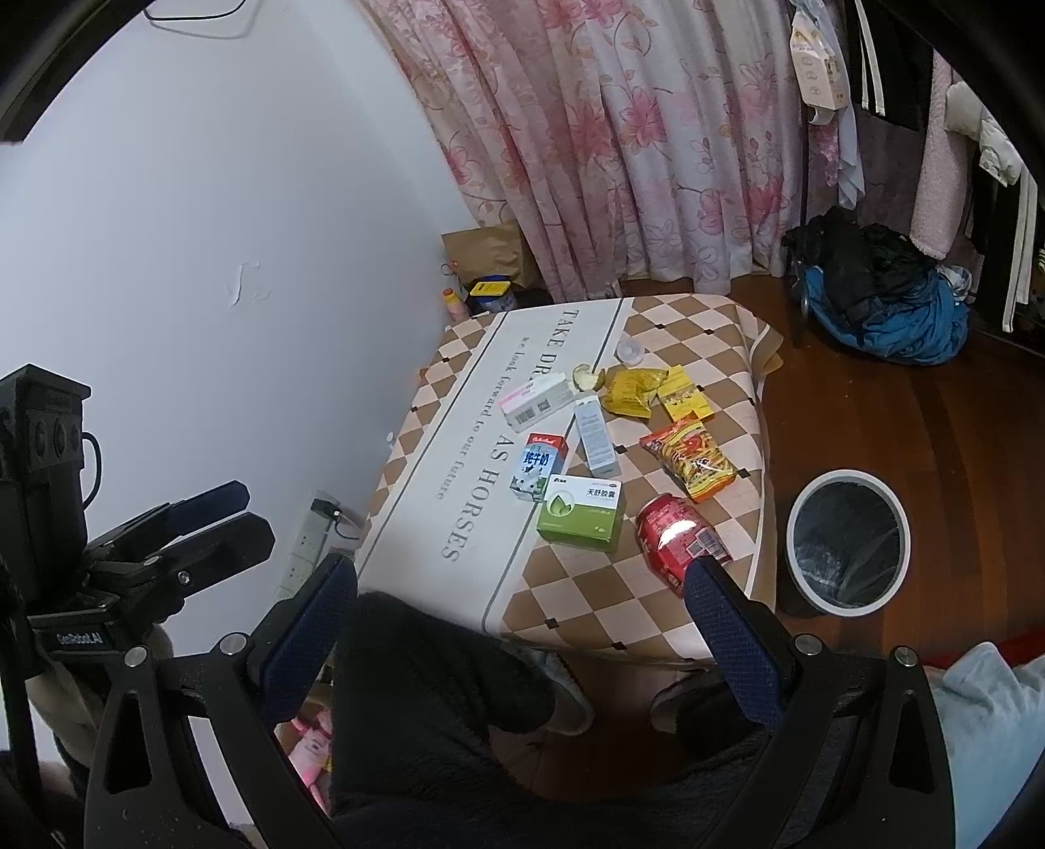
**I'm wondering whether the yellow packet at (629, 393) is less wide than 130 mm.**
Yes

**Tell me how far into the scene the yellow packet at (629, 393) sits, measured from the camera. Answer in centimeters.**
The depth is 51.0 cm.

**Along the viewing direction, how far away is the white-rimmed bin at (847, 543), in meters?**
Approximately 0.585 m.

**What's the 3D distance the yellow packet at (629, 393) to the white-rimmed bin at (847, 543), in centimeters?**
It comes to 57.6 cm.

